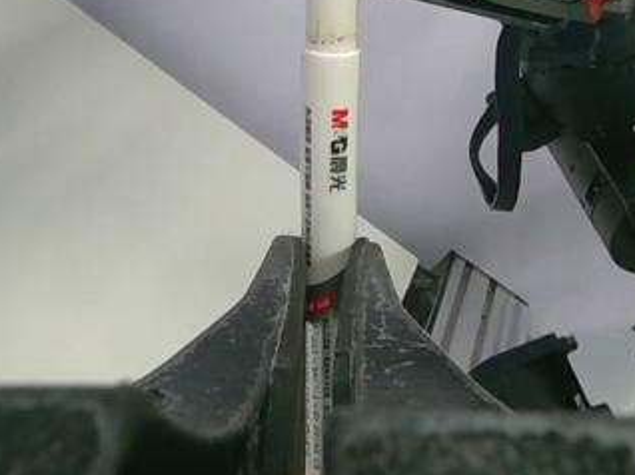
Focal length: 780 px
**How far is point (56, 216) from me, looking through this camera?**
Looks like 20.9 in.

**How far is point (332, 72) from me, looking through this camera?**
Looks like 4.9 in.

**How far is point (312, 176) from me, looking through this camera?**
Looks like 5.3 in.

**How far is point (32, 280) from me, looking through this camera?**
Looks like 19.2 in.

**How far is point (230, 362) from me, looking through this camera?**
Looks like 3.8 in.

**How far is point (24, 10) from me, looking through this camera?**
Looks like 26.4 in.

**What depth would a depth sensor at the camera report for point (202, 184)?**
Approximately 25.1 in.

